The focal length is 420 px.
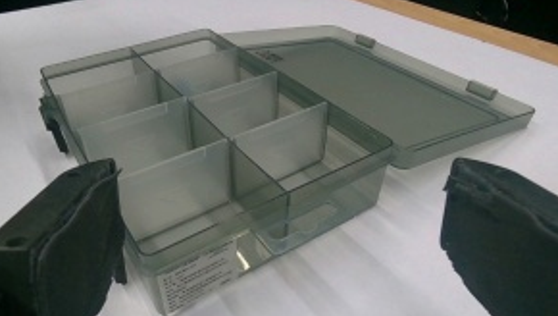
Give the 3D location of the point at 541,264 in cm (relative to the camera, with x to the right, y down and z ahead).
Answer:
(4.3, 1.7, 7.2)

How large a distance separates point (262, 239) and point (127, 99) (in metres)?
0.146

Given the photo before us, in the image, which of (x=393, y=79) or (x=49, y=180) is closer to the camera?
(x=49, y=180)

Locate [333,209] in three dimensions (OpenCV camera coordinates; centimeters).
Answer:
(2.5, 2.4, 19.9)

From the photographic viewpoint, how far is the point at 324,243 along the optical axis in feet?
0.686

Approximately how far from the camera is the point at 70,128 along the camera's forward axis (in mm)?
213

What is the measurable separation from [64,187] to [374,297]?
0.482 feet

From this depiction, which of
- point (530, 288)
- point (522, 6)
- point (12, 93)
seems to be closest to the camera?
point (530, 288)

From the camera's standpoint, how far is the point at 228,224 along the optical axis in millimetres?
161

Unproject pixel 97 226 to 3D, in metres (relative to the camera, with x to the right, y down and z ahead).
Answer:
(-0.035, 0.013, 0.078)

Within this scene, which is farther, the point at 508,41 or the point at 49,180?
the point at 508,41

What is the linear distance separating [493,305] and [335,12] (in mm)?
438

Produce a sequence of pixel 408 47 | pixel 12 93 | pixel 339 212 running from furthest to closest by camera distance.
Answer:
pixel 408 47, pixel 12 93, pixel 339 212

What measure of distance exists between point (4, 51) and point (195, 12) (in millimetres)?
207

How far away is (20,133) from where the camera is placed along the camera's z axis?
278 millimetres

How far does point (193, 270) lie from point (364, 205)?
0.326 ft

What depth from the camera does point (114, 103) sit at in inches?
10.23

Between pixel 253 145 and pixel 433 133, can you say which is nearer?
pixel 253 145

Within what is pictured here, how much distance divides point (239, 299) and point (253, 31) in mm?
312

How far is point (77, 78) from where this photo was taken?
278 mm

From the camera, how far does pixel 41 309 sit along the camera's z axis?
2.34 inches

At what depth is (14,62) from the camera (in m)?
0.372

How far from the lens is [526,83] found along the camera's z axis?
0.344 metres
